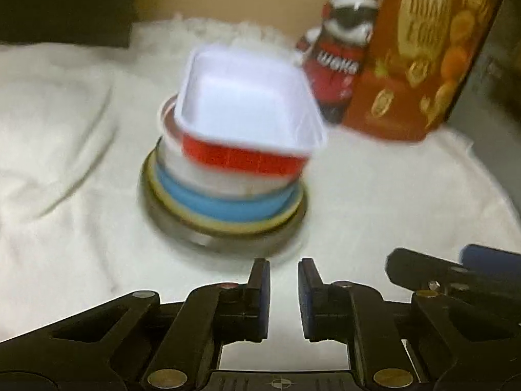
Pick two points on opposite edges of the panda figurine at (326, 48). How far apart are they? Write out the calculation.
True span ≈ 10.9 cm
Opposite edges: (301, 40), (363, 60)
Span in pixels = sqrt((363 - 301)^2 + (60 - 40)^2) = 65 px
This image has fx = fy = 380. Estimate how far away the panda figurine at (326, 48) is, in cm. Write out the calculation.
Distance = focal length * true span / span in pixels = 380 * 10.9 / 65 = 63.7 cm
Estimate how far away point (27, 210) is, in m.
0.346
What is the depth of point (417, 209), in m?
0.546
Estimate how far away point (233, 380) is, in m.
0.060
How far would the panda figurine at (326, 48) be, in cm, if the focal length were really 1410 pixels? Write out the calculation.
Distance = focal length * true span / span in pixels = 1410 * 10.9 / 65 = 236.4 cm
